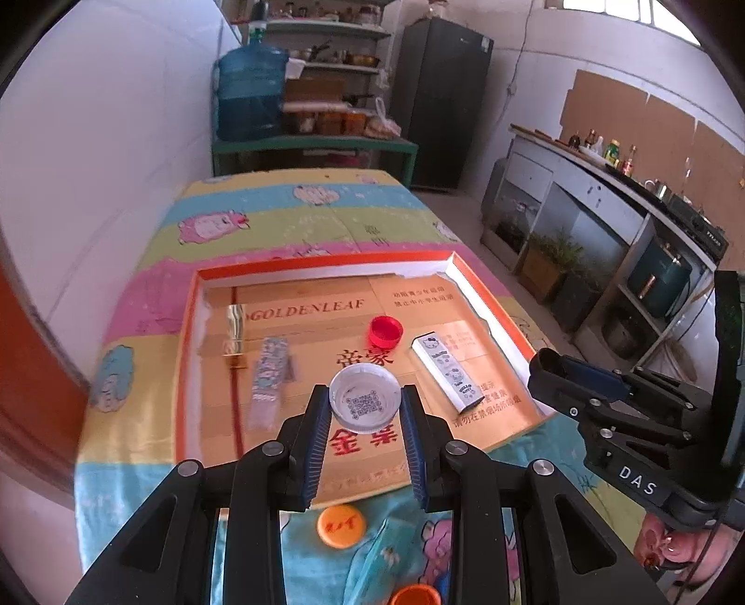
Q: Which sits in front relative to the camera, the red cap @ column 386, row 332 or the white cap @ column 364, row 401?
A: the white cap
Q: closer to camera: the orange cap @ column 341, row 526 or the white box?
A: the orange cap
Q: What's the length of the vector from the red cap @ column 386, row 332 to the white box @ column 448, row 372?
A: approximately 0.068 m
